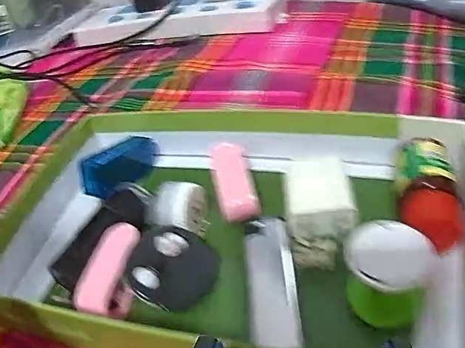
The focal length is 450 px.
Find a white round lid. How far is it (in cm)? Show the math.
Pixel: (389, 255)
Edges: (349, 236), (429, 276)
Size in the image = √((429 − 349)² + (276 − 236)²) = 89 px
Real size ≈ 3.6 cm
Distance = focal length × real size ÷ size in the image = 450 × 3.6 ÷ 89 = 18.2 cm
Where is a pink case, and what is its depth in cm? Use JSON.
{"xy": [237, 199], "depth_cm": 22.3}
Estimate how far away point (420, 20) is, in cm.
42.8
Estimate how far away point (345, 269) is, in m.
0.211
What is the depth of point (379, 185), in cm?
24.8
